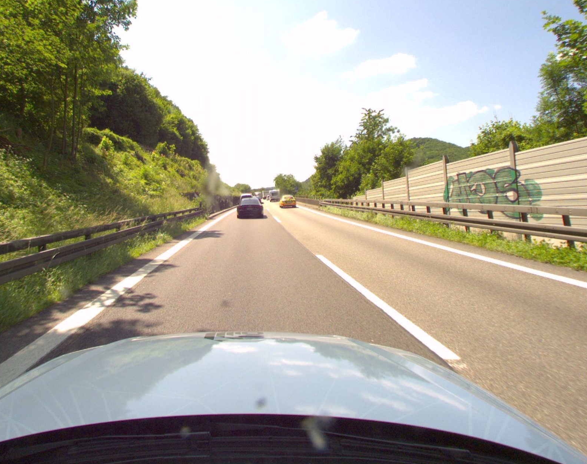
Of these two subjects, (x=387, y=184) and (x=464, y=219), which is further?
(x=387, y=184)

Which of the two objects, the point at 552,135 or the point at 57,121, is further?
the point at 57,121

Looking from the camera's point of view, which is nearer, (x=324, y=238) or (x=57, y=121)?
(x=324, y=238)

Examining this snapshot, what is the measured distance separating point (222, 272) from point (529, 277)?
18.4ft

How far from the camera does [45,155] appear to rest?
14.4 meters

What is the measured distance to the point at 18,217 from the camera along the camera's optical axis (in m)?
9.77

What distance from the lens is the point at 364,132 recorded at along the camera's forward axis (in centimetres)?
5357

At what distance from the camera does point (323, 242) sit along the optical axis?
11942 mm

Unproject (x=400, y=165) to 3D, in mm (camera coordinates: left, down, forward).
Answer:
(-7915, -5111, 29136)

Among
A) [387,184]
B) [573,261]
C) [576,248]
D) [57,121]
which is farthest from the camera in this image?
[387,184]

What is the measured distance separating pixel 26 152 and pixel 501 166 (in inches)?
789

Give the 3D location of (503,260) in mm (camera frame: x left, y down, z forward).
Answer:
(-4610, 569, 9291)

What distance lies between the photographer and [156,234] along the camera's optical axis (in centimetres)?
1246

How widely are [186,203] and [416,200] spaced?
1418 centimetres

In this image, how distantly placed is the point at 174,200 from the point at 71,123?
10640 millimetres

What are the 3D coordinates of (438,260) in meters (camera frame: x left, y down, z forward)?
(-3.26, 0.59, 9.26)

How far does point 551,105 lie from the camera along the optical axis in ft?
49.7

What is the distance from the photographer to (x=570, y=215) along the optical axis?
11.4 metres

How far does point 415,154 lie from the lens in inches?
1131

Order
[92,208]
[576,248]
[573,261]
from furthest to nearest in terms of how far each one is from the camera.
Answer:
[92,208], [576,248], [573,261]

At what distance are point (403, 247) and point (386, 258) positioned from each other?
2146 mm

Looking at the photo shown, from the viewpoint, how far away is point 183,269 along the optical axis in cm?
742

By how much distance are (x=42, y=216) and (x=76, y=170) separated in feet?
24.5
